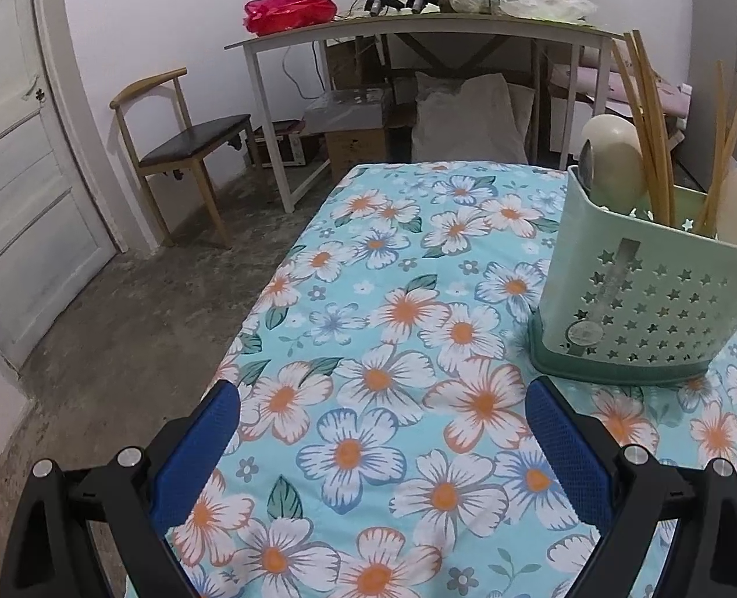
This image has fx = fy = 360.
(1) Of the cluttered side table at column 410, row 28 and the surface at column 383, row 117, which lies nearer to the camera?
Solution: the cluttered side table at column 410, row 28
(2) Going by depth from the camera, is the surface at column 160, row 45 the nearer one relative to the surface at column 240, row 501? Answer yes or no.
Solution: no
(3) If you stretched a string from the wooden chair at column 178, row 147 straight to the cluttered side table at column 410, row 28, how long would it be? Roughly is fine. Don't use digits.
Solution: ninety-two centimetres
